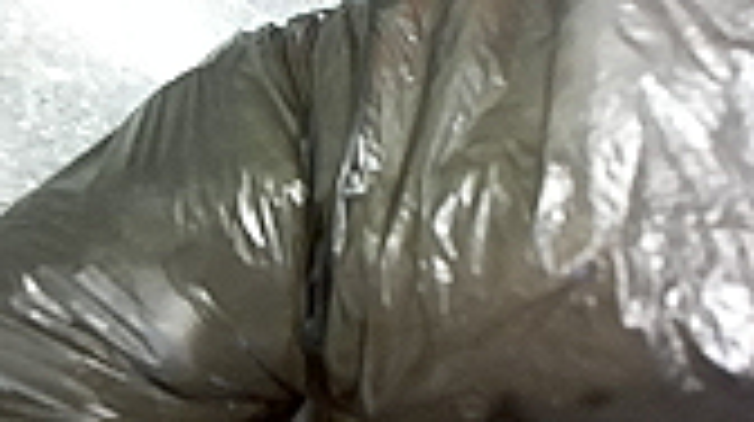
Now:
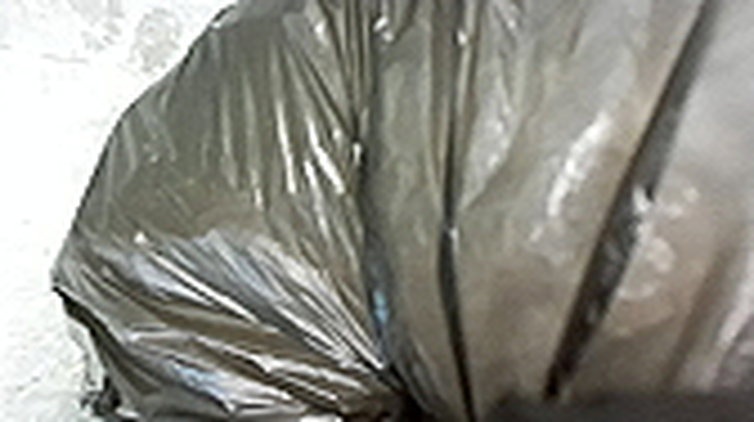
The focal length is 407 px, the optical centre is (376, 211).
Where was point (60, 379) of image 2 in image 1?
out of view
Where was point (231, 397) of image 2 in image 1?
out of view
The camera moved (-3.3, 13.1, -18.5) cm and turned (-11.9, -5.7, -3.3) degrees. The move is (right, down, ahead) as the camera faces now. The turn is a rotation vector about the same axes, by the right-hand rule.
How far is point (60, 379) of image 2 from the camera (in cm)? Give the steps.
Same point in image 1: out of view, so can't triangulate
Depth by eye ≈ 32.7 cm
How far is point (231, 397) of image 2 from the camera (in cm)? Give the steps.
Same point in image 1: out of view, so can't triangulate
Depth by eye ≈ 13.4 cm
